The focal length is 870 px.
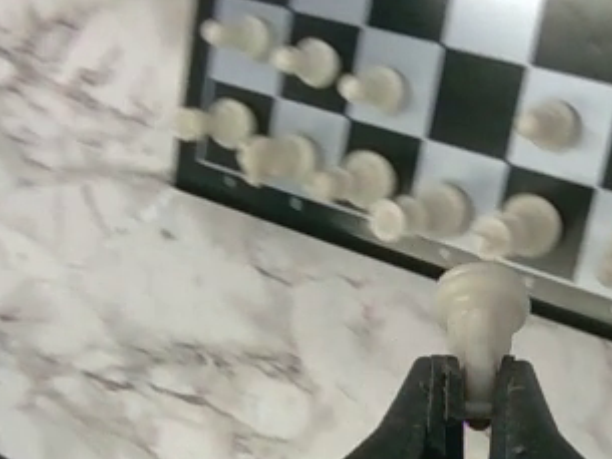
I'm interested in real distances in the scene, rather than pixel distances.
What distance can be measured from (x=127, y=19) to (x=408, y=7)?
5.76 inches

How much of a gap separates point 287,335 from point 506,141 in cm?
13.3

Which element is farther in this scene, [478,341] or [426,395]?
[478,341]

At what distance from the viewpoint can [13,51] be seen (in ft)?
1.440

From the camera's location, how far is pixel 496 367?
0.145 meters

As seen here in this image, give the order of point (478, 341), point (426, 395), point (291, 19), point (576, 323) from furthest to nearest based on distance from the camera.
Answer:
point (291, 19) > point (576, 323) > point (478, 341) > point (426, 395)

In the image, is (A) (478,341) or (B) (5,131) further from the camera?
(B) (5,131)

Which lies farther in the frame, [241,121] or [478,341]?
[241,121]

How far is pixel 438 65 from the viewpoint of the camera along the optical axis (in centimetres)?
28.9

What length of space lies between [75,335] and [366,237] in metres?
0.184

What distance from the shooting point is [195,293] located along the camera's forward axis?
0.392 meters

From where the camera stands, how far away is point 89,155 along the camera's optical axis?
0.418 m

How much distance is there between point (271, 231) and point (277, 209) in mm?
25

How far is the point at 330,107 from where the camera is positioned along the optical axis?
0.317 m

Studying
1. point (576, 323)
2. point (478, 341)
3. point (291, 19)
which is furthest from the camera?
point (291, 19)

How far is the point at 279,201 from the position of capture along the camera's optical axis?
1.105 feet

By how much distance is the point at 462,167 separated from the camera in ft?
0.945

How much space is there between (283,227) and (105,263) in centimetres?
11.5

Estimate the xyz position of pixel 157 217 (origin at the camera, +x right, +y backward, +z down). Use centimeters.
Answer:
(-6.0, -39.9, -0.5)

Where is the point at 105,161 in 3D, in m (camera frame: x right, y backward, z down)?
(-0.084, -0.413, -0.029)

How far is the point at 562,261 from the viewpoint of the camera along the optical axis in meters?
0.270

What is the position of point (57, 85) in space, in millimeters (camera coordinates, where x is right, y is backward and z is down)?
(-106, -425, -63)

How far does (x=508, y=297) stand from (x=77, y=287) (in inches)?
12.46
